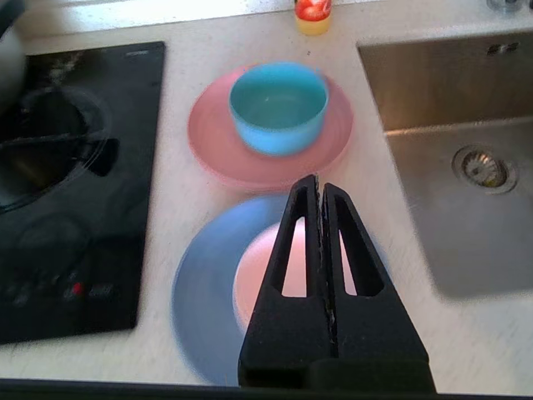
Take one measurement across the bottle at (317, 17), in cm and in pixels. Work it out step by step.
Real size: about 5.6 cm
Endpoints: (295, 17), (330, 17)
Size in the image = 330 - 295 = 35 px
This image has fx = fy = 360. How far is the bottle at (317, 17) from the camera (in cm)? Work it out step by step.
Distance from the camera = focal length * real size / size in the image = 360 * 5.6 / 35 = 57.6 cm
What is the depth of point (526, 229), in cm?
62.1
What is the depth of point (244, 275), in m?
0.33
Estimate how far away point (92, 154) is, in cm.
49.0
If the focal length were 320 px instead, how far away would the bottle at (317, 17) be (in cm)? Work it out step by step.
Distance from the camera = focal length * real size / size in the image = 320 * 5.6 / 35 = 51.2 cm
